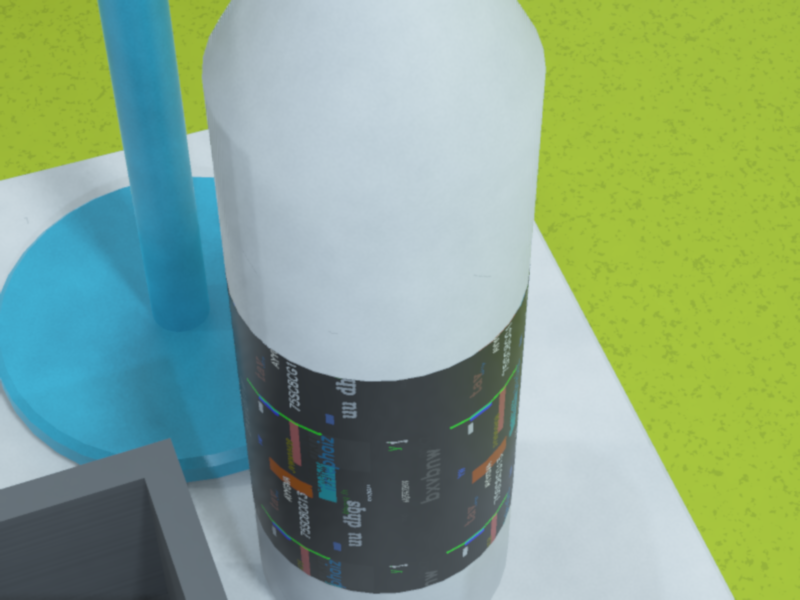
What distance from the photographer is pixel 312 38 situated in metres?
0.43

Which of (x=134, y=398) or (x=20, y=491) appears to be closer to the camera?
(x=20, y=491)

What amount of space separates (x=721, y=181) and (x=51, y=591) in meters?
1.53

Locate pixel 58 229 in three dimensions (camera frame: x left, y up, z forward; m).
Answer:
(0.135, 0.028, 0.724)

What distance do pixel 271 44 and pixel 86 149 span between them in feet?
5.49

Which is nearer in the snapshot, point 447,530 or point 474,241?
point 474,241

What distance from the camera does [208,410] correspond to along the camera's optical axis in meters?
0.67

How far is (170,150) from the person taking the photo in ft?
2.03

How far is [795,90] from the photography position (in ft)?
6.99

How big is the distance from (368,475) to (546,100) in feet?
5.32

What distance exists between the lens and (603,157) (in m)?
2.06

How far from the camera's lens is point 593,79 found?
2.14 metres

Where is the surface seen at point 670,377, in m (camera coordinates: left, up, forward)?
(-0.277, -0.079, 1.868)

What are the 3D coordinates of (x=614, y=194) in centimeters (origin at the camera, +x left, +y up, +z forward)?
(-23.8, 11.7, 202.8)

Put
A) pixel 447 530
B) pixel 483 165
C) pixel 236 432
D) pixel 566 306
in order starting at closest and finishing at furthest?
pixel 483 165
pixel 447 530
pixel 236 432
pixel 566 306

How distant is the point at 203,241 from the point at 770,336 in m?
1.27

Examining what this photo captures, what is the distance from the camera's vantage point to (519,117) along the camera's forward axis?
0.45 metres

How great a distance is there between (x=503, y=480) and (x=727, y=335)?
1357mm

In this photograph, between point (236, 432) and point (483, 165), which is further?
point (236, 432)

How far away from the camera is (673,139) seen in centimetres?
208.2

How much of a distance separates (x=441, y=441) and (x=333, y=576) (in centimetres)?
8.1

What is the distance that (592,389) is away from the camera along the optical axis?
0.69 meters

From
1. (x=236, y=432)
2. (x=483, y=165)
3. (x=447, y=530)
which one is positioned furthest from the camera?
(x=236, y=432)
